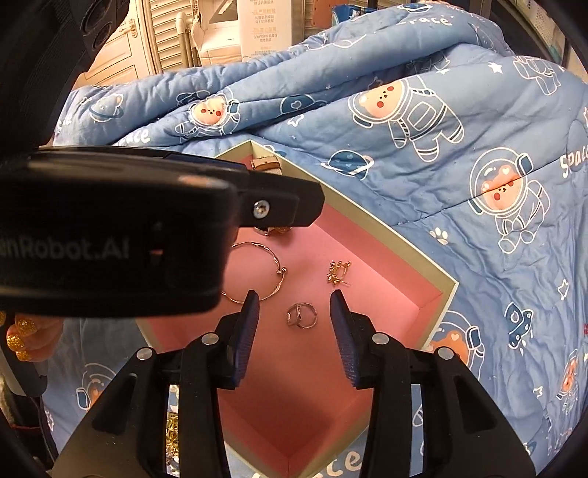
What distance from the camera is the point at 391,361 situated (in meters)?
0.062

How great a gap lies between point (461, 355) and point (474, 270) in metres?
0.084

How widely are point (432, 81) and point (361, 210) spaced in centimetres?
14.4

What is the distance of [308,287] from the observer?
0.160 metres

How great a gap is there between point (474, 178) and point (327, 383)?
0.694 feet

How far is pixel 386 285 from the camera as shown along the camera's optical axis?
0.159 m

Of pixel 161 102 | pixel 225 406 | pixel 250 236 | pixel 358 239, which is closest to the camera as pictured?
pixel 225 406

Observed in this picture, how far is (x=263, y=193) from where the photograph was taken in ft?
0.227

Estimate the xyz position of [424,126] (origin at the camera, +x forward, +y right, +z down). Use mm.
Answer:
(159, 116, -99)

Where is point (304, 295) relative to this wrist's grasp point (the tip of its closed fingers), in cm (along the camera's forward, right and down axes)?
(2.8, 0.7, 0.5)

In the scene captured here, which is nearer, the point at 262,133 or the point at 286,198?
the point at 286,198

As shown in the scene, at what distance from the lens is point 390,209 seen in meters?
0.200

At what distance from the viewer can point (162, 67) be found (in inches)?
34.94

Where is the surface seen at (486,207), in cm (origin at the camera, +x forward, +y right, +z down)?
(15.5, 18.3, -2.8)

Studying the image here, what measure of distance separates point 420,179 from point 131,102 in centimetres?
35.5

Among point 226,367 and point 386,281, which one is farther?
point 386,281

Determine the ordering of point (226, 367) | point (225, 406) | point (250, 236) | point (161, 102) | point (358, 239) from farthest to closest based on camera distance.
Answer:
point (161, 102) → point (250, 236) → point (358, 239) → point (225, 406) → point (226, 367)

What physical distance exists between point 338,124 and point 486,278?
215mm

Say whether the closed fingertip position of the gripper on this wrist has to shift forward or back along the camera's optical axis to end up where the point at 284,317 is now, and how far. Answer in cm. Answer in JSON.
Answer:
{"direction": "forward", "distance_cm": 1.9}

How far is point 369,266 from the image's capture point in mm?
168

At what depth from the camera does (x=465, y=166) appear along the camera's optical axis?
15.7 centimetres

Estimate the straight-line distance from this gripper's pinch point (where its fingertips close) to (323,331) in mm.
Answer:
36

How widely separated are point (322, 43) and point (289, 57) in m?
0.067

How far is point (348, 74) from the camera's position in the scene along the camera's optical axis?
19.1cm

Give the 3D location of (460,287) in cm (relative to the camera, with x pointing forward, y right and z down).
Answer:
(15.5, 14.6, 4.4)

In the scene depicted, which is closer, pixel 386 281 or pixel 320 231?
pixel 386 281

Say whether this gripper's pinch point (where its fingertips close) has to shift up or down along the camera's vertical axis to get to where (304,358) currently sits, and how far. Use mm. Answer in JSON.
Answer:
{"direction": "down", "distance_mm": 43}
